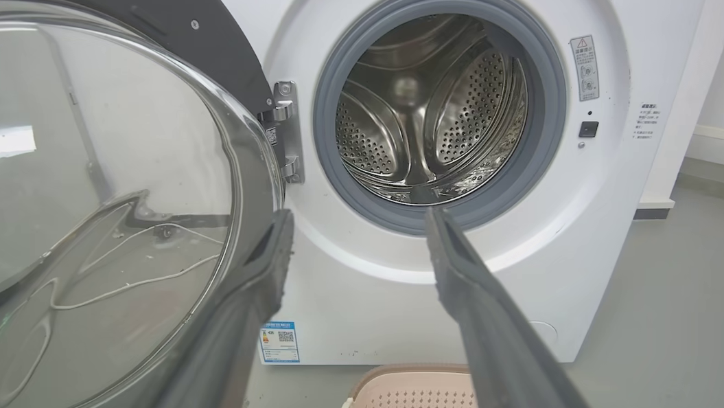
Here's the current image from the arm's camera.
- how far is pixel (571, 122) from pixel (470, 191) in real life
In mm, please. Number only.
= 171
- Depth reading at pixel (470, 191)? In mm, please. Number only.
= 539
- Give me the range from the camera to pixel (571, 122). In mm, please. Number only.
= 446
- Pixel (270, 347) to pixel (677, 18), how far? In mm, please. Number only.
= 773
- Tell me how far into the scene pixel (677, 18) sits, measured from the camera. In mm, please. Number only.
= 366
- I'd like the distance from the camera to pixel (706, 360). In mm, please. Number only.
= 653
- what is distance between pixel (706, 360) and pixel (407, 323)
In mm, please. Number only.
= 643
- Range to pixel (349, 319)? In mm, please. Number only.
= 595
